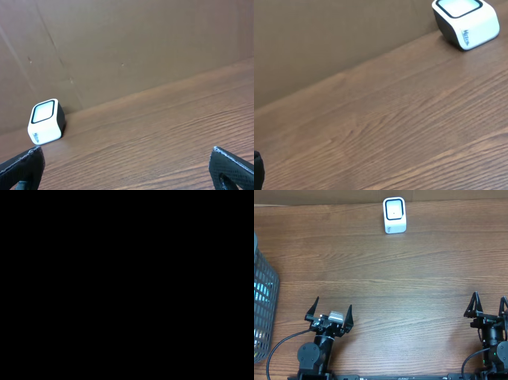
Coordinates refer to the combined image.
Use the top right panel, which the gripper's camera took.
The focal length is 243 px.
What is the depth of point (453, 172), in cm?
27.2
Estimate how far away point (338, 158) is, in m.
0.363
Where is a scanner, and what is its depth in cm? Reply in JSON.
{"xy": [465, 18], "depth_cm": 46.6}
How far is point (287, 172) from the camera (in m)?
0.379
